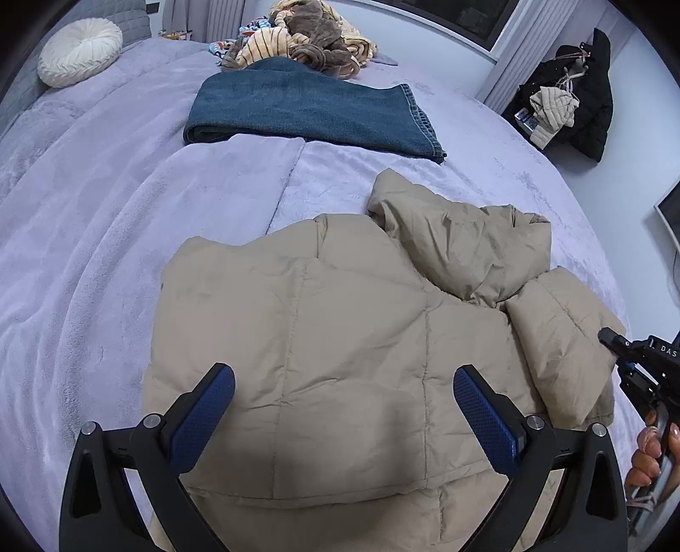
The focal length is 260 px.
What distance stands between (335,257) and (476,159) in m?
0.50

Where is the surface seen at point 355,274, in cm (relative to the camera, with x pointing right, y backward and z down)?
(0.9, -19.8, -1.3)

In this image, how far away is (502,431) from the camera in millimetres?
63

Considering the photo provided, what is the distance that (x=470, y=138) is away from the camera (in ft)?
1.82

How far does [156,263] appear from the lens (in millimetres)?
186

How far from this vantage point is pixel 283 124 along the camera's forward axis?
0.31 metres

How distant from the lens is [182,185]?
22.8 cm

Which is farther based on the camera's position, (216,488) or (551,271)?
(551,271)

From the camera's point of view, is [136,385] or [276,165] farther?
[276,165]

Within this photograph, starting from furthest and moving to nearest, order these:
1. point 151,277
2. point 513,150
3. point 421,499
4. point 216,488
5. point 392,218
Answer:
point 513,150 → point 392,218 → point 151,277 → point 421,499 → point 216,488

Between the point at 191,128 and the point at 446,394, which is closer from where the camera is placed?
the point at 446,394

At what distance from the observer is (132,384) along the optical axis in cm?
13.7

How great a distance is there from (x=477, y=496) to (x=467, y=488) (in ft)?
0.05

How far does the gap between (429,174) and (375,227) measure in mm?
212

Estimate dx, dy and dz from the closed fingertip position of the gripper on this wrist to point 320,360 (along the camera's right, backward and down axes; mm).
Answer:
(-14, -31, 8)

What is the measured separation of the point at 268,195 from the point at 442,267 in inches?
7.54

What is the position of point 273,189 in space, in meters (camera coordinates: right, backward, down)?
(-0.075, -0.267, -0.112)

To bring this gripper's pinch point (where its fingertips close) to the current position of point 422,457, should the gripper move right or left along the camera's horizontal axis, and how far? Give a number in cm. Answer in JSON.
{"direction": "right", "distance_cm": 5.2}

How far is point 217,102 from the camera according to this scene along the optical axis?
0.972 ft

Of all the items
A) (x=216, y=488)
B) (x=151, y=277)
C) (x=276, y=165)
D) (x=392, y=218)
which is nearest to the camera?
(x=216, y=488)

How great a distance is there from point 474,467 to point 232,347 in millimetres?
193

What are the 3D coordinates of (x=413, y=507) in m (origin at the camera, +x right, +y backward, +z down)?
(0.049, -0.131, 0.148)

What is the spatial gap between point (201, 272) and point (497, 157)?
0.75 metres

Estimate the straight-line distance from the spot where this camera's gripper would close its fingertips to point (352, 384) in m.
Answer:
0.04

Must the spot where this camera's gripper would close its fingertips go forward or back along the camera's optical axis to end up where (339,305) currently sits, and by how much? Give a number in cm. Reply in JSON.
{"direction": "forward", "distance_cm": 5.0}

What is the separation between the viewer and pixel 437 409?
0.532ft

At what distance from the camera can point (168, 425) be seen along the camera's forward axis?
0.06 meters
